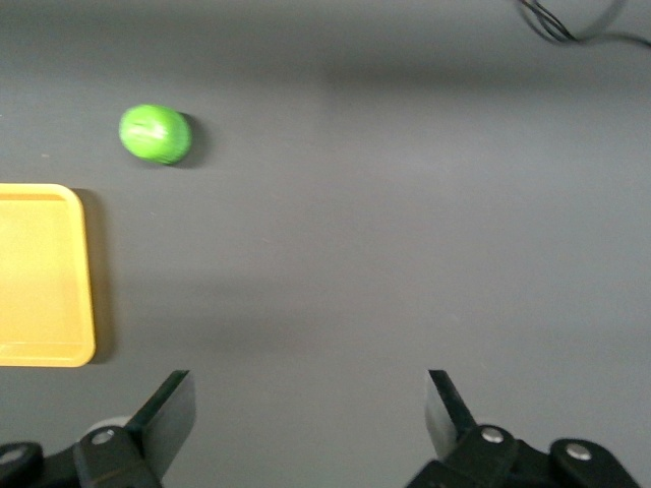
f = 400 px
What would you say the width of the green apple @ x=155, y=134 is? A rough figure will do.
9 cm

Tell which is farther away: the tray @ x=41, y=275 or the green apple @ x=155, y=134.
the tray

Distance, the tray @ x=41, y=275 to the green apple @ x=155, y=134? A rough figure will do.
30 cm

